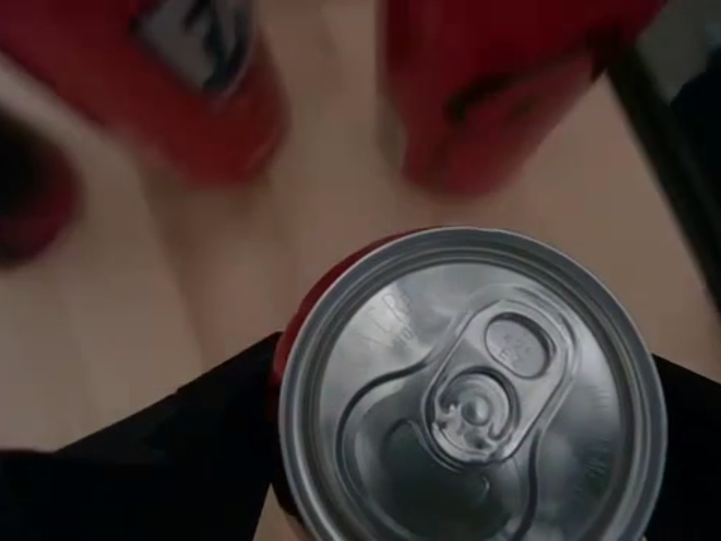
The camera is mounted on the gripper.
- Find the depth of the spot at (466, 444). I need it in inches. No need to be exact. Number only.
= 3
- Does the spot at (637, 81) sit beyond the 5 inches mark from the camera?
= Yes
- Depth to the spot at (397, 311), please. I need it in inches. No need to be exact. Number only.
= 3
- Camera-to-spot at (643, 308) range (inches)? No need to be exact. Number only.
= 8
